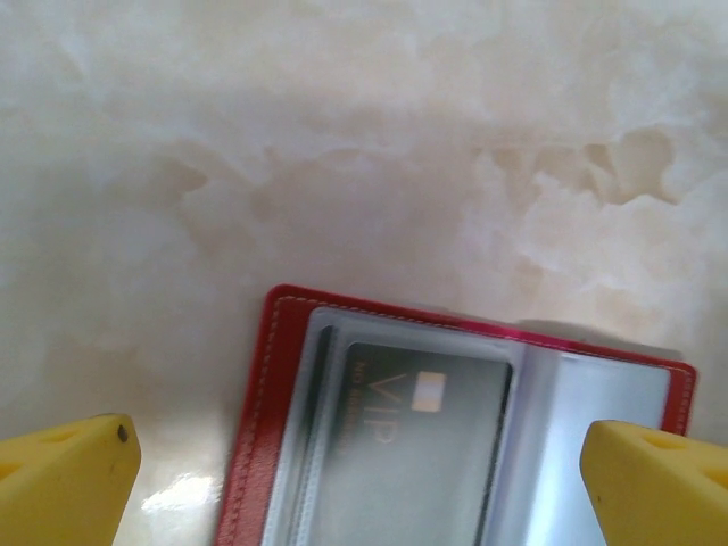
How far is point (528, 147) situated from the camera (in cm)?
14.2

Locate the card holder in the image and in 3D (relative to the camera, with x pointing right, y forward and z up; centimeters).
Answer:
[272,398], at (-2.3, 12.2, -3.3)

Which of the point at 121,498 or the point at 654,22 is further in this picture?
the point at 654,22

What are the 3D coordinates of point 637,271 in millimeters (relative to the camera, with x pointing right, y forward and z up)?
(101, 159, 2)

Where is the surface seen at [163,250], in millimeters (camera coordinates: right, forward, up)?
(-49, 112, 7)

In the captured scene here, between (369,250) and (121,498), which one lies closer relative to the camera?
(121,498)

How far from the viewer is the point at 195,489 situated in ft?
0.387

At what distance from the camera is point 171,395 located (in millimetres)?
115

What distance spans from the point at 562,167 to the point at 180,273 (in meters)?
0.123

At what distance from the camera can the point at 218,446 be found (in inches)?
4.69

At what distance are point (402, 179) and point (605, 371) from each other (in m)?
0.096

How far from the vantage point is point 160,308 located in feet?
0.371

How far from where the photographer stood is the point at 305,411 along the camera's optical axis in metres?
0.124

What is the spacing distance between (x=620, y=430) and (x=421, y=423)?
61 mm

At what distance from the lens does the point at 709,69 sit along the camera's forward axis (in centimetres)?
16.3

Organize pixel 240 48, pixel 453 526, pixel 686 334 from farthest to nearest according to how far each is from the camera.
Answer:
pixel 686 334 → pixel 453 526 → pixel 240 48

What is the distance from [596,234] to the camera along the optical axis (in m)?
0.153

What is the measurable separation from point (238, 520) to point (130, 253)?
77 mm
